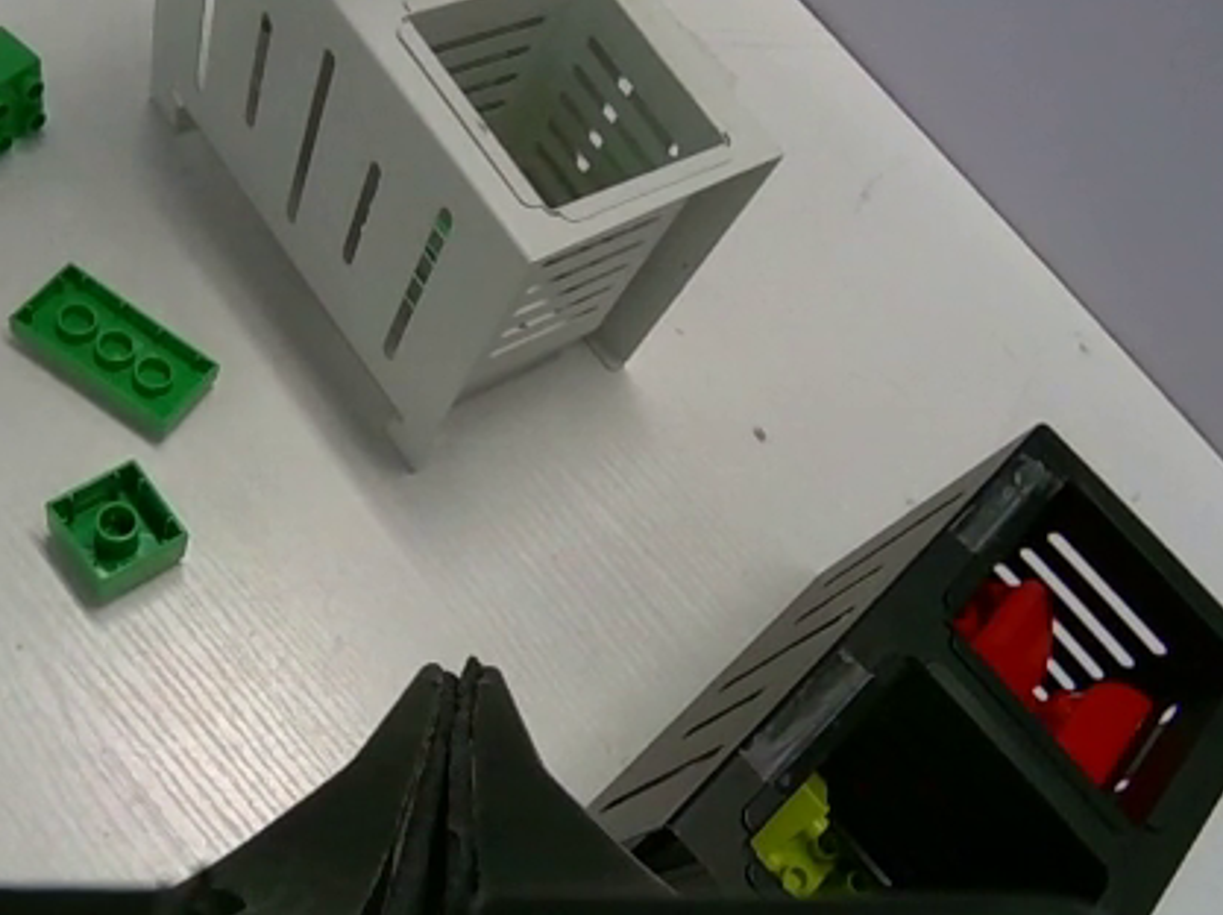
A ruler laid along the bright green rectangular plastic brick at pixel (80, 329) would read about 2.7 inches.
Looking at the black box and the bright green rectangular plastic brick at pixel (80, 329), the camera sits closer to the black box.
As the crow flies, the black box at pixel (863, 708) to the white container at pixel (485, 145) is 7.2 inches.
